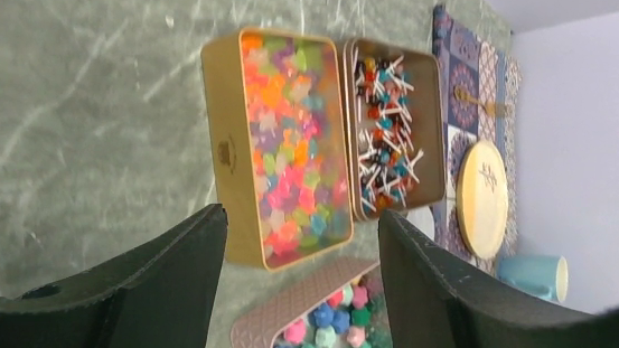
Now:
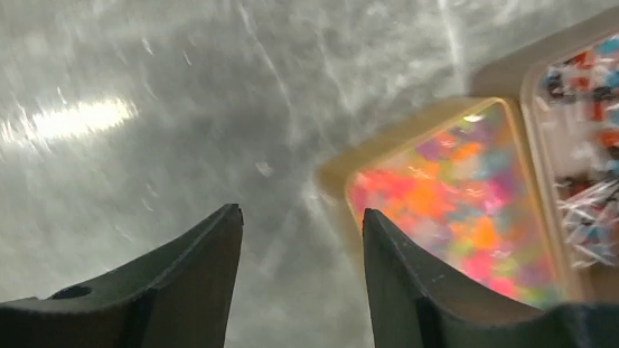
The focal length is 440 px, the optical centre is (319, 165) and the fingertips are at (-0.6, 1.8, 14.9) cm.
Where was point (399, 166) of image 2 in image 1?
[261, 65]
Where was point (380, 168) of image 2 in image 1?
[249, 59]
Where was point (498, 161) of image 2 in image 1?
[319, 101]
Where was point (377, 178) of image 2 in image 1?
[246, 68]
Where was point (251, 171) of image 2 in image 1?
[160, 18]
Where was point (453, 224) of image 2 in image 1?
[285, 130]
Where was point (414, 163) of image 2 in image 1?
[270, 70]
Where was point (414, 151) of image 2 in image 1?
[271, 62]
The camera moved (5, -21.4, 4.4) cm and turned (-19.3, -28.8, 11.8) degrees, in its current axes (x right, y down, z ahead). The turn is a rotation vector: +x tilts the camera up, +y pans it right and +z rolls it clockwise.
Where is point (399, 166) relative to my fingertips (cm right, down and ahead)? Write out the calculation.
Match in image 1: (261, 65)
Lens distortion: small
Corrected for the turn = (261, 65) rotated by (19.3, 28.8, -11.8) degrees = (457, -132)
Shift in y = -132 - 166 = -298 px
Pixels from centre = -132 - 165 = -297 px
Depth = (focal length * move down - pixels from centre * move ahead) / shift = (440 * (-21.4) - (-297) * 4.4) / (-298) = (-9416 - (-1306.8)) / (-298) = -8109.2 / (-298) = 27.2 cm
Right of the camera = (x - centre x) * depth / focal length = (399 - 319) * 27.2 / 440 = 4.9 cm
Down from the camera = (y - centre y) * depth / focal length = (166 - 165) * 27.2 / 440 = 0.1 cm
Offset = (right, down, depth) - fingertips = (4.9, 0.1, 27.2) - (-0.6, 1.8, 14.9) = (5.5, -1.7, 12.3) cm
Between the fingers? no
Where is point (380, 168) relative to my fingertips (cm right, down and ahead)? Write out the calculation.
Match in image 1: (249, 59)
Lens distortion: small
Corrected for the turn = (249, 59) rotated by (19.3, 28.8, -11.8) degrees = (441, -134)
Shift in y = -134 - 168 = -302 px
Pixels from centre = -134 - 165 = -299 px
Depth = (focal length * move down - pixels from centre * move ahead) / shift = (440 * (-21.4) - (-299) * 4.4) / (-302) = (-9416 - (-1315.6)) / (-302) = -8100.4 / (-302) = 26.8 cm
Right of the camera = (x - centre x) * depth / focal length = (380 - 319) * 26.8 / 440 = 3.7 cm
Down from the camera = (y - centre y) * depth / focal length = (168 - 165) * 26.8 / 440 = 0.2 cm
Offset = (right, down, depth) - fingertips = (3.7, 0.2, 26.8) - (-0.6, 1.8, 14.9) = (4.3, -1.6, 11.9) cm
Between the fingers? no
